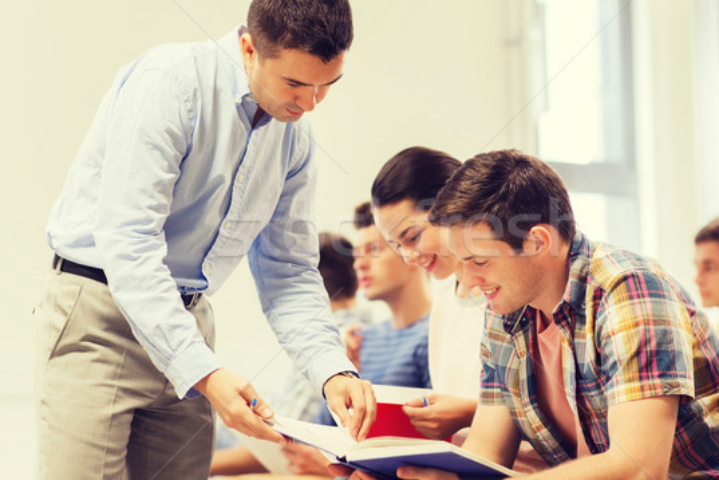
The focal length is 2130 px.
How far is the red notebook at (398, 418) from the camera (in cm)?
341.2
